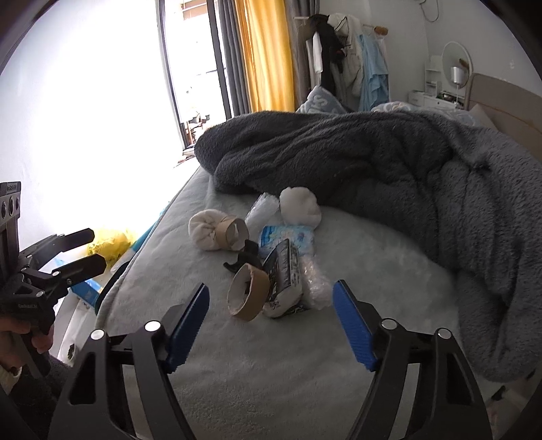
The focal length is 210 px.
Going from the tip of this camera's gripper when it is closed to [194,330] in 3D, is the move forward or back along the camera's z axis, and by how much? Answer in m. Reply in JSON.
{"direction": "back", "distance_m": 0.047}

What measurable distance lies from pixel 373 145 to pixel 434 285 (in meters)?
0.24

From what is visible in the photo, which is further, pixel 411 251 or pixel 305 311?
pixel 411 251

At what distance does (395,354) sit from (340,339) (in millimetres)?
140

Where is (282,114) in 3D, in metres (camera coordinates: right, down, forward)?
(0.025, -0.245, 0.403)

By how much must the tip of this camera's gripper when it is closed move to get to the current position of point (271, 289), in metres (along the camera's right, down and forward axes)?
(-0.001, 0.023, 0.065)

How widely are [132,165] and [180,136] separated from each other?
103.3 cm

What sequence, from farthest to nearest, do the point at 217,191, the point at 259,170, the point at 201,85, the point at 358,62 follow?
the point at 201,85 → the point at 358,62 → the point at 217,191 → the point at 259,170

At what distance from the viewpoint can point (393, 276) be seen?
22.6 centimetres

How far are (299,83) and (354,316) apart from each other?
2.04 meters

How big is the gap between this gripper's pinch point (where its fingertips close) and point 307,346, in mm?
92

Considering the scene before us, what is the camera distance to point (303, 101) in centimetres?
164.8

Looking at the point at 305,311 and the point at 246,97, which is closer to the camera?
the point at 305,311

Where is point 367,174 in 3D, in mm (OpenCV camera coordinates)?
(170, -94, 330)

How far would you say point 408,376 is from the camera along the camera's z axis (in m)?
0.12

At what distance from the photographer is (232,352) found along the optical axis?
0.555ft

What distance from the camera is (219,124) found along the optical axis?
1.374ft

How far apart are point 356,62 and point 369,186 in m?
1.86

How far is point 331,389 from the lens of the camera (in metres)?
0.13

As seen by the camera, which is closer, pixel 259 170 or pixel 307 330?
pixel 307 330

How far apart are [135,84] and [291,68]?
1.43m

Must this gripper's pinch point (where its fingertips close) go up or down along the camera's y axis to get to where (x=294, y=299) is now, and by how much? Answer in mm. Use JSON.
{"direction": "down", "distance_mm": 27}

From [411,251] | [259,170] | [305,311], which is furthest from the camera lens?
[259,170]

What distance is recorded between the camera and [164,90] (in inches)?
65.75

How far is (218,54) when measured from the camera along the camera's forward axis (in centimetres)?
159.6

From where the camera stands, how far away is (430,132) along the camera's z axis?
0.24 metres

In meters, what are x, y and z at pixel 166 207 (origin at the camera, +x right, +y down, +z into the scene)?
(-0.238, -0.046, 0.434)
